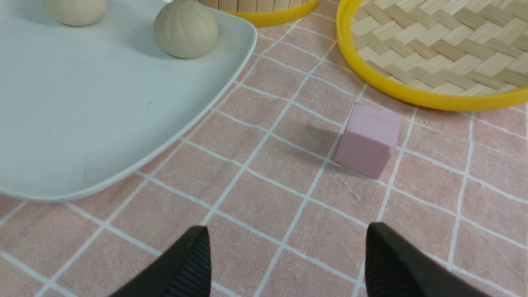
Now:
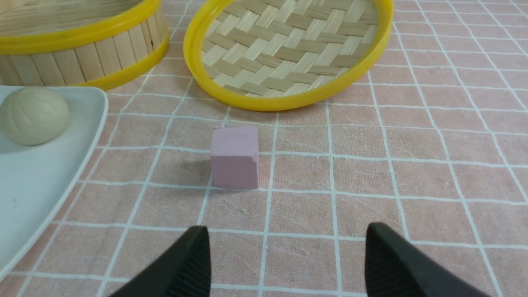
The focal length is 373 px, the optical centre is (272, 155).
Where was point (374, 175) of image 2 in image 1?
[508, 214]
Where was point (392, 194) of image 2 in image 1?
[524, 243]
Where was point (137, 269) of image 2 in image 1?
[243, 213]
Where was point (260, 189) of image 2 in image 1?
[379, 181]
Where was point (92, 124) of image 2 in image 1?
[234, 56]
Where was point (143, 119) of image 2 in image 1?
[279, 68]
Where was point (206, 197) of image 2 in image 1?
[322, 168]
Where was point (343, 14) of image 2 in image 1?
[525, 26]
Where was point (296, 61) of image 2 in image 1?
[453, 60]
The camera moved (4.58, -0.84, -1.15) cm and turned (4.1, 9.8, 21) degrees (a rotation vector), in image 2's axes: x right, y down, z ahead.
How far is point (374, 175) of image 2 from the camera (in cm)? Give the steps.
Match in image 1: (508, 214)
Lens distortion: small
Without the rotation = (508, 214) rotated by (-4.1, -9.8, -21) degrees = (438, 164)
Parallax in x = 438 − 374 = 64 px
Pixels from centre = 438 − 272 = 166 px
Depth = (focal length × move right − pixels from centre × move ahead) ÷ parallax = (373 × 4.58 − 166 × (-1.15)) ÷ 64 = (1708.34 − (-190.9)) ÷ 64 = 1899.24 ÷ 64 = 29.7 cm
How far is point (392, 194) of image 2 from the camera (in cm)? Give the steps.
Match in image 1: (524, 243)
Lens distortion: small
Without the rotation = (524, 243) rotated by (-4.1, -9.8, -21) degrees = (460, 183)
Parallax in x = 460 − 392 = 68 px
Pixels from centre = 460 − 272 = 188 px
Depth = (focal length × move right − pixels from centre × move ahead) ÷ parallax = (373 × 4.58 − 188 × (-1.15)) ÷ 68 = (1708.34 − (-216.2)) ÷ 68 = 1924.54 ÷ 68 = 28.3 cm
